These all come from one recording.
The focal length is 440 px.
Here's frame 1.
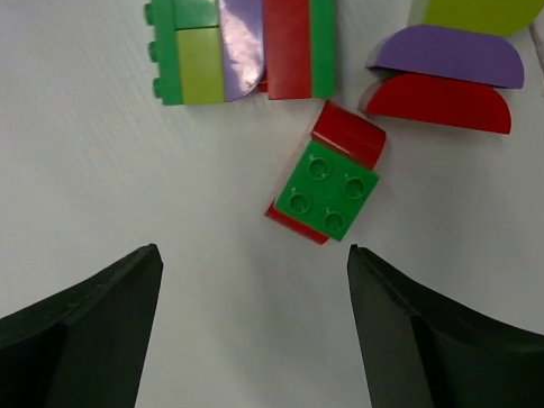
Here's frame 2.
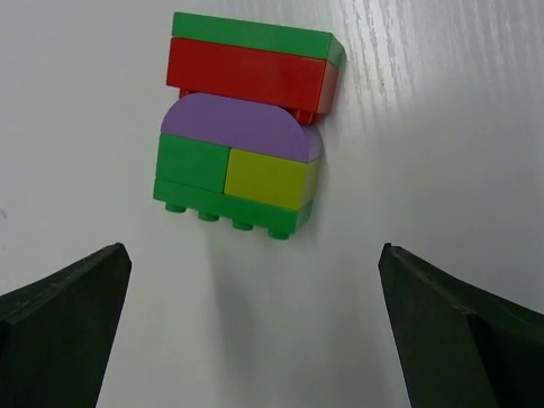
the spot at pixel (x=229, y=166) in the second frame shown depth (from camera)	17.6 centimetres
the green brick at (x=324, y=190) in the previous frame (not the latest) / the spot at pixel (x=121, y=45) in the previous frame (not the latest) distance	13.0 centimetres
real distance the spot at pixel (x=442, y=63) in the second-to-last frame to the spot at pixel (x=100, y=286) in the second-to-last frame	15.7 centimetres
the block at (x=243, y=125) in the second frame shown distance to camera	17.1 centimetres
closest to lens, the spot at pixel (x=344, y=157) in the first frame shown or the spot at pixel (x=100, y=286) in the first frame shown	The spot at pixel (x=100, y=286) in the first frame shown
